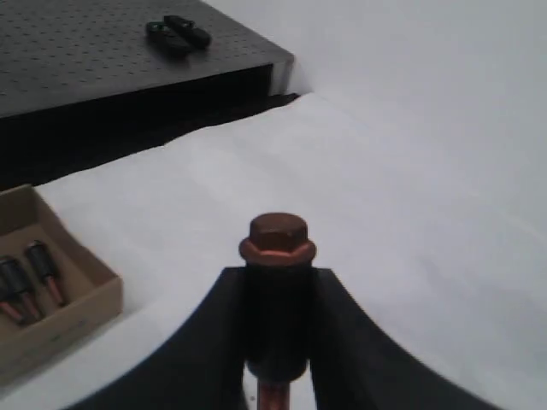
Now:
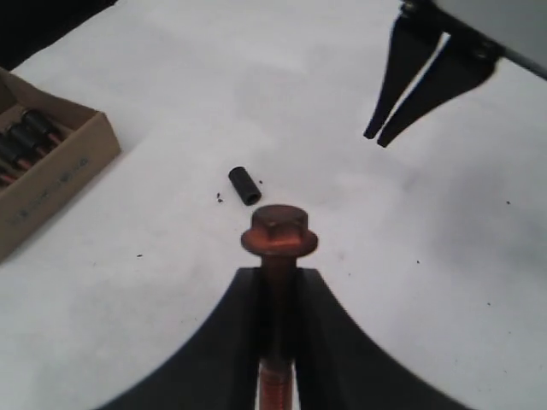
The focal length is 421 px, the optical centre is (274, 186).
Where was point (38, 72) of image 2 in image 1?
[70, 187]
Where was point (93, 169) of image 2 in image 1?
[85, 330]
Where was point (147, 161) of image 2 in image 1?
[141, 332]
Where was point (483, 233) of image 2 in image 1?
out of view
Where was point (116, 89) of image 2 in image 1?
[138, 232]
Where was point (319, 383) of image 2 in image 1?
on the gripper
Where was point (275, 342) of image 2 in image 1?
on the gripper
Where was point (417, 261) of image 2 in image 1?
out of view
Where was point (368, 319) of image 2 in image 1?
out of view
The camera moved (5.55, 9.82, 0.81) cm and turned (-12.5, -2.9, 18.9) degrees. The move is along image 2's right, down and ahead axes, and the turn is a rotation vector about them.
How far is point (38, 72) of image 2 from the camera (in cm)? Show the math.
Match in image 1: (70, 187)
Lens distortion: small
Without the rotation = (70, 187) rotated by (12.5, 2.9, -18.9) degrees = (90, 159)
Parallax in y = 159 - 72 = 87 px
Pixels from centre = 159 - 186 = -27 px
Depth = (focal length × move down - pixels from centre × move ahead) / parallax = (421 × 9.82 - (-27) × 0.81) / 87 = (4134.22 - (-21.87)) / 87 = 4156.09 / 87 = 47.8 cm
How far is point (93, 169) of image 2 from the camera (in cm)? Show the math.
Match in image 1: (85, 330)
Lens distortion: small
Without the rotation = (85, 330) rotated by (12.5, 2.9, -18.9) degrees = (158, 278)
Parallax in y = 278 - 169 = 109 px
Pixels from centre = 278 - 186 = 92 px
Depth = (focal length × move down - pixels from centre × move ahead) / parallax = (421 × 9.82 - 92 × 0.81) / 109 = (4134.22 - 74.52) / 109 = 4059.7 / 109 = 37.2 cm
